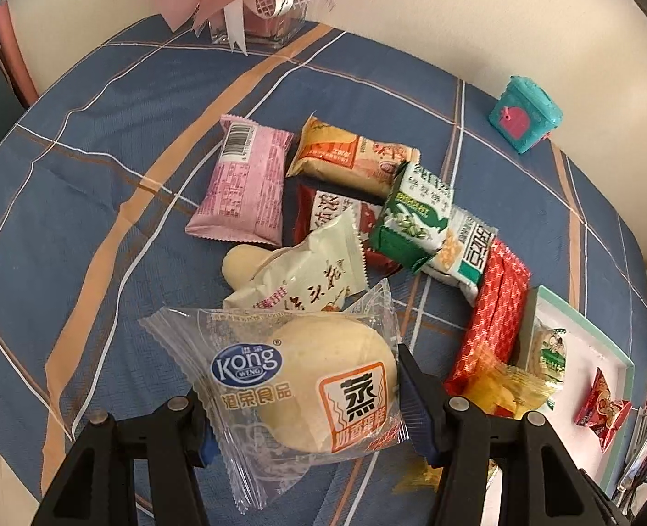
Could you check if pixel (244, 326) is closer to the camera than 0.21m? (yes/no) yes
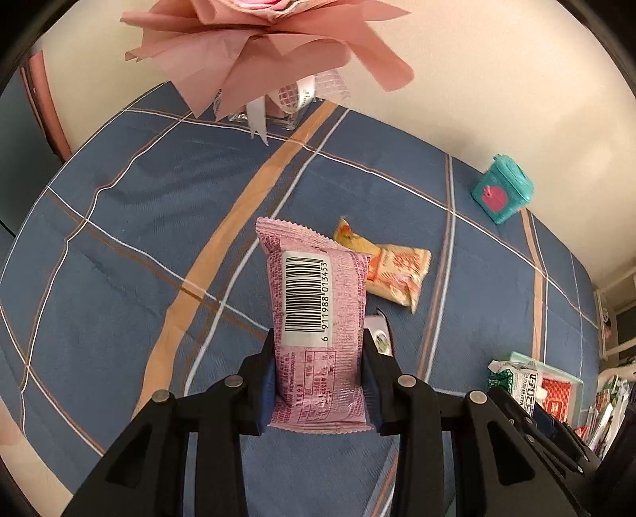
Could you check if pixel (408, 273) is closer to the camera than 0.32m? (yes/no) yes
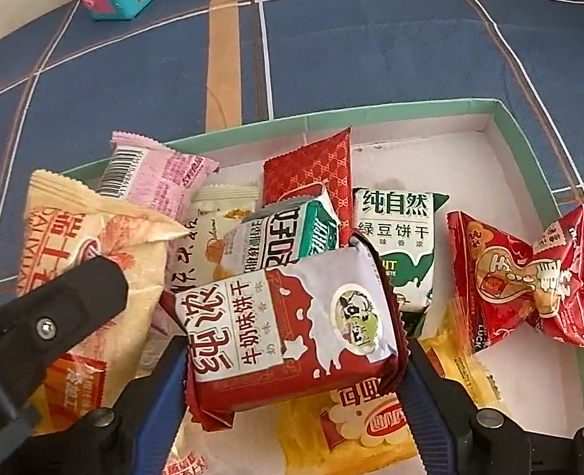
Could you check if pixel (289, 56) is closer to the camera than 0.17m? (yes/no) no
